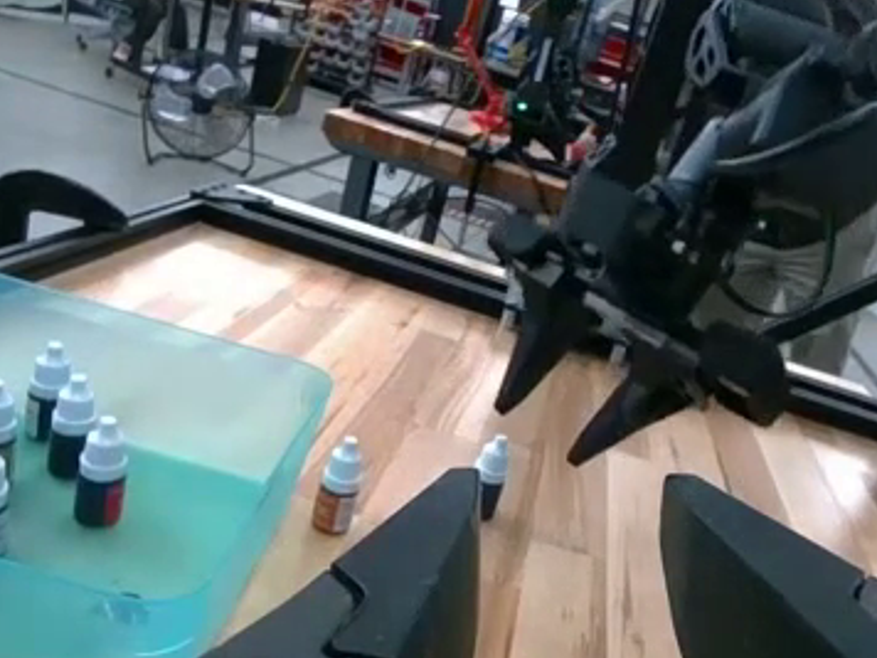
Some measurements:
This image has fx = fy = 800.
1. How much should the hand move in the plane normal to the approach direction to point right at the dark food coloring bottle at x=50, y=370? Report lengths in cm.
Left 22.5 cm, down 6.8 cm.
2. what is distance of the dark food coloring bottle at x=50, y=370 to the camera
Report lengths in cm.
36.7 cm.
